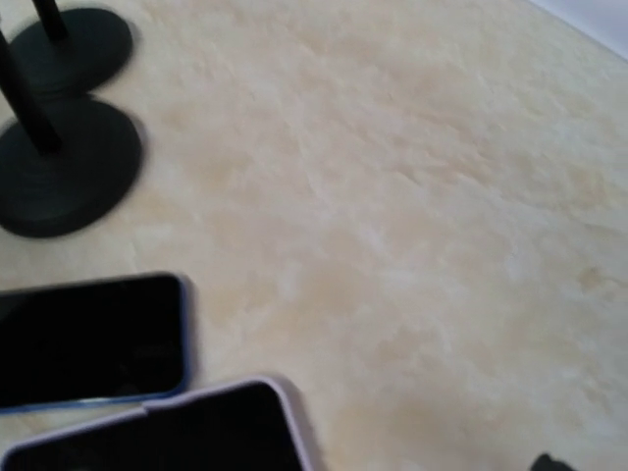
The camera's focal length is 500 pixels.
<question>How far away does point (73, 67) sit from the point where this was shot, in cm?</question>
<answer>34.6 centimetres</answer>
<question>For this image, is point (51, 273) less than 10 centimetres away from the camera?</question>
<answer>No</answer>
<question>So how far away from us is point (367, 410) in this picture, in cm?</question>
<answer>24.9 centimetres</answer>
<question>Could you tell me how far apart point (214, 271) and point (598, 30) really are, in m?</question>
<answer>0.433 metres</answer>
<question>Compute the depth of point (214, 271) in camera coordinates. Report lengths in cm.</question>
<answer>28.5 centimetres</answer>
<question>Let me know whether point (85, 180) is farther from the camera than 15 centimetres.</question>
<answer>Yes</answer>
